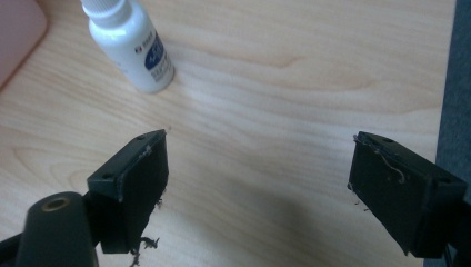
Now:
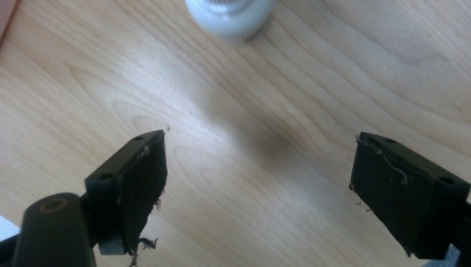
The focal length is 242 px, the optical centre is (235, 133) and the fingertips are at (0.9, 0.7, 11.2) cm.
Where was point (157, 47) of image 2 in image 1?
[92, 112]
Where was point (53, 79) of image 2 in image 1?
out of view
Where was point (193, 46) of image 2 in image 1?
[121, 102]
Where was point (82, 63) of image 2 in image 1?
[26, 142]
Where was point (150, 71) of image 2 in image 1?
[87, 131]
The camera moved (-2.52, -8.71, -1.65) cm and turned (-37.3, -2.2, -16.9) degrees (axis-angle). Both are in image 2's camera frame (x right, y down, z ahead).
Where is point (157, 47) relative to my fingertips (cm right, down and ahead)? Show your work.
Same point in image 1: (92, 112)
Lens distortion: small
Corrected for the turn = (92, 112) rotated by (37.3, 2.2, 16.9) degrees = (93, -148)
Shift in y = -148 − 47 = -195 px
Pixels from centre = -148 − 133 = -281 px
Depth = (focal length × move down − pixels from centre × move ahead) / shift = (242 × (-8.71) − (-281) × (-1.65)) / (-195) = (-2107.82 − 463.65) / (-195) = -2571.47 / (-195) = 13.2 cm
Right of the camera = (x − centre x) × depth / focal length = (157 − 235) × 13.2 / 242 = -4.3 cm
Down from the camera = (y − centre y) × depth / focal length = (47 − 133) × 13.2 / 242 = -4.7 cm
Offset = (right, down, depth) − fingertips = (-4.3, -4.7, 13.2) − (0.9, 0.7, 11.2) = (-5.2, -5.4, 2.0) cm
Is that point where the fingertips would close? no
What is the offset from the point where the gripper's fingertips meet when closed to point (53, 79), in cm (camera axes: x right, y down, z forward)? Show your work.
Same point in image 1: out of view, so can't triangulate
Depth by eye ≈ 14.2 cm
Right of the camera = (x − centre x) × depth / focal length = (53 − 235) × 14.2 / 242 = -10.7 cm
Down from the camera = (y − centre y) × depth / focal length = (79 − 133) × 14.2 / 242 = -3.2 cm
Offset = (right, down, depth) − fingertips = (-10.7, -3.2, 14.2) − (0.9, 0.7, 11.2) = (-11.6, -3.9, 3.0) cm
Is that point where the fingertips would close? no
